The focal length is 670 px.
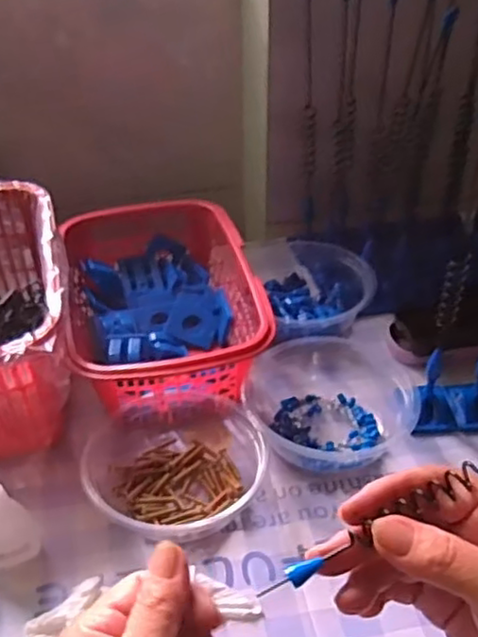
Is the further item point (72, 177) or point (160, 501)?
point (72, 177)

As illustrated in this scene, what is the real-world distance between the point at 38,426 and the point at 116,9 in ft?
3.069

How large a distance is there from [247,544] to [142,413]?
0.122 metres

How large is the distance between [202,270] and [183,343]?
0.082 metres

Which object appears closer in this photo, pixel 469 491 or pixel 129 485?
pixel 469 491

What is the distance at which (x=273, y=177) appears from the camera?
657mm

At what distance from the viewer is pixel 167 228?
590 millimetres

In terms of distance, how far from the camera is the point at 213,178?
2.500 feet

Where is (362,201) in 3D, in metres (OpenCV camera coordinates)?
(0.109, -0.101, 0.618)

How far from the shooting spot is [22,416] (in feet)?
1.427

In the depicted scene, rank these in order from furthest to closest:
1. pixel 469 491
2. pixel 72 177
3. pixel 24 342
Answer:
pixel 72 177 → pixel 24 342 → pixel 469 491

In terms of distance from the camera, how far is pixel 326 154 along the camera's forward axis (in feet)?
2.001

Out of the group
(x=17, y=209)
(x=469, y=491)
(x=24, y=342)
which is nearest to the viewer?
(x=469, y=491)

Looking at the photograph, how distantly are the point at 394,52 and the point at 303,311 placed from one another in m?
0.220

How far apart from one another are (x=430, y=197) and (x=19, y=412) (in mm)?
401

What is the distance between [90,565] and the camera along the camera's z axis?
398 millimetres

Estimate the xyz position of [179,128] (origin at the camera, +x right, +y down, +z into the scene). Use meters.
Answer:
(-0.070, -0.217, 0.806)

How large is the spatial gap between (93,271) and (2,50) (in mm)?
432

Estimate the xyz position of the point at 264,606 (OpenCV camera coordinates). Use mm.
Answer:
(15, 168, 371)

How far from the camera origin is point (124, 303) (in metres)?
0.571

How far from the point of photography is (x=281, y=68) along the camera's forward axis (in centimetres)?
59.5

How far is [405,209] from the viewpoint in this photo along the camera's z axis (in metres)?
0.618
